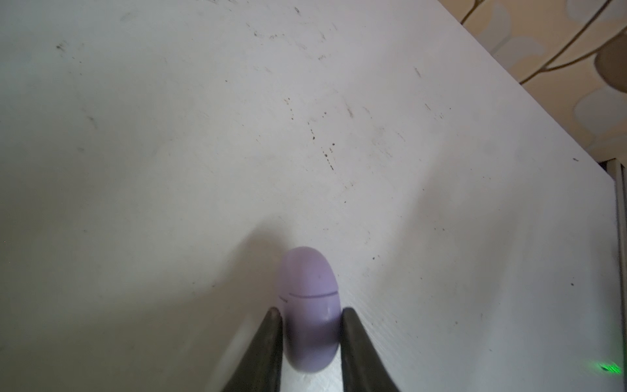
Checking: how far is the lilac charging case seen at [312, 305] from my camera right now? Report lengths in inches.

3.3 inches

Robot, how far up or down in your own frame do you need to shift to line up with the lilac charging case seen at [312, 305]? Report lengths in inches.

0.5 inches up

